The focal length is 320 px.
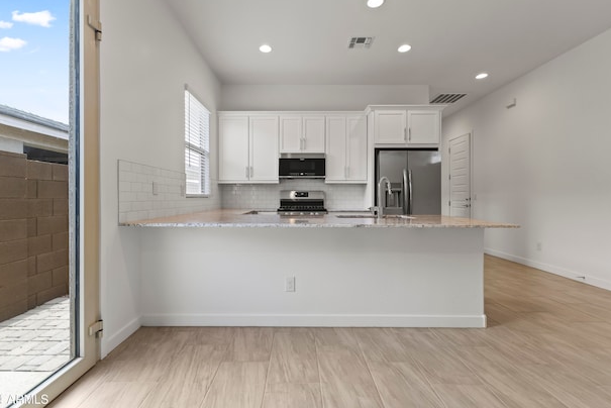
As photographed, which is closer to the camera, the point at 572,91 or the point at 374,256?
the point at 374,256

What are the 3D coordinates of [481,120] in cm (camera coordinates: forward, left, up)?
(606, -325, 154)

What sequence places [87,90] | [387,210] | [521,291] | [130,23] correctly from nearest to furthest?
[87,90], [130,23], [521,291], [387,210]

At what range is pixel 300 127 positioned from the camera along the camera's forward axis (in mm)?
4779

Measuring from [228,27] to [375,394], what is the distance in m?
3.46

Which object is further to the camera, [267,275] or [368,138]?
[368,138]

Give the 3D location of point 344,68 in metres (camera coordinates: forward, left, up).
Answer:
(4.40, -0.53, 1.84)

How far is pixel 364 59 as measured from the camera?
413 centimetres

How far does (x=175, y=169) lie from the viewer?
126 inches

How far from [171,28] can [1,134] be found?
6.81 ft

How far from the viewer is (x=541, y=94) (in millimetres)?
4595

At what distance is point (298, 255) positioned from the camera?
8.54 feet

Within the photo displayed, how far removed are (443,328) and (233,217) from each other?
193 cm

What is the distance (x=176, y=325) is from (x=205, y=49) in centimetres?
307

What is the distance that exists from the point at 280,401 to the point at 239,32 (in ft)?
11.1

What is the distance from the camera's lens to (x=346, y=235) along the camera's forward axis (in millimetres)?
2592

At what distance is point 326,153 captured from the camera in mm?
4807

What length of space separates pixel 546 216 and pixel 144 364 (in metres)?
5.09

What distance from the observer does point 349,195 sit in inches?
200

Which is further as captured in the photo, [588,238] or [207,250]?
[588,238]

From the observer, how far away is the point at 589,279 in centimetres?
393

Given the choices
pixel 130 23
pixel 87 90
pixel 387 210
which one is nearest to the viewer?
pixel 87 90

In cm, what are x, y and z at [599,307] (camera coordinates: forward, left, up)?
(311, -276, -97)
